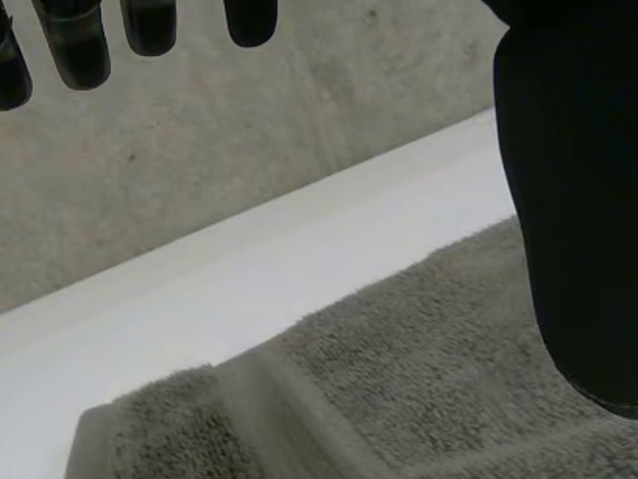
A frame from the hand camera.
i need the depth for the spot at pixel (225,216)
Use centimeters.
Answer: About 68.7 cm.
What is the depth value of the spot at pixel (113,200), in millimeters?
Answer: About 643 mm.
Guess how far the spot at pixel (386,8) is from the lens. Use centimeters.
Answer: About 71.4 cm.
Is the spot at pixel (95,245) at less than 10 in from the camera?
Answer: No.
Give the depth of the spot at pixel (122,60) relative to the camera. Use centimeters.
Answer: About 62.2 cm.
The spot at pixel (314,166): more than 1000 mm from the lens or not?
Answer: No.
